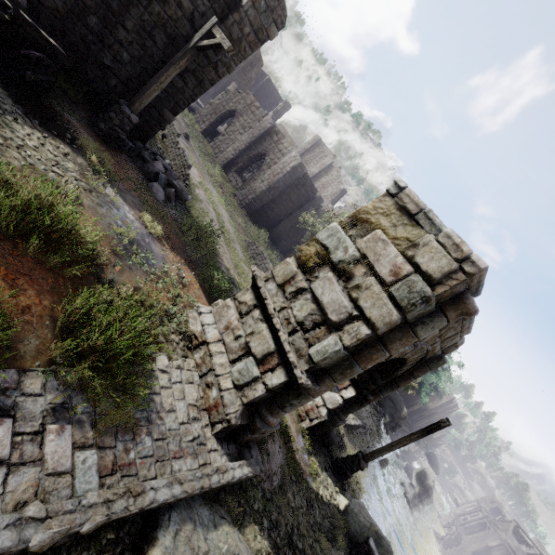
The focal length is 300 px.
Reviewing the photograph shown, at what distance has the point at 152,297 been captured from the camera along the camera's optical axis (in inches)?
267

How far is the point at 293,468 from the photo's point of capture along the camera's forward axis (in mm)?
8948

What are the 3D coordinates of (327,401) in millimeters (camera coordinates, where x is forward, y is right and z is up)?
(10844, 1834, -4534)

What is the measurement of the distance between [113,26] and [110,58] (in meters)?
0.87

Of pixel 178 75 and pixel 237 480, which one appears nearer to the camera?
pixel 237 480

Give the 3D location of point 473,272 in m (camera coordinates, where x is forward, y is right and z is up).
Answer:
(5.16, 3.34, 0.07)

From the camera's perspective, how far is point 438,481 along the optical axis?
79665mm

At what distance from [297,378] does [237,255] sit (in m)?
9.51

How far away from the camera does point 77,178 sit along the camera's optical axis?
667 cm

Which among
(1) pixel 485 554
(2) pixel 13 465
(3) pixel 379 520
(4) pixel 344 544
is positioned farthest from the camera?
(1) pixel 485 554

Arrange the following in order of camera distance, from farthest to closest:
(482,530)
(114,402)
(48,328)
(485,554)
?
(482,530) → (485,554) → (114,402) → (48,328)

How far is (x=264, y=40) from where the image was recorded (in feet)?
34.6

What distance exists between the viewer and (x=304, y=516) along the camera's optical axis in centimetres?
808

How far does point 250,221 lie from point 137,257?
53.5 ft

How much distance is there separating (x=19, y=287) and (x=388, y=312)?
5.93m

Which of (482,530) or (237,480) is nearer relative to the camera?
(237,480)

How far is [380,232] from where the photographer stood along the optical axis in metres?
6.16

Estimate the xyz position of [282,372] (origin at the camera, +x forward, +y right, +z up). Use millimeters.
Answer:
(6120, 94, -1967)

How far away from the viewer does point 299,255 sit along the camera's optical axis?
6.92 m

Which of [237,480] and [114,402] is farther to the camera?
[237,480]

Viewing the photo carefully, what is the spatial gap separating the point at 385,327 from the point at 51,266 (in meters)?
5.86

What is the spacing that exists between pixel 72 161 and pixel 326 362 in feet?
23.8

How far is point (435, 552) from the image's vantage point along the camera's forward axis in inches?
1209
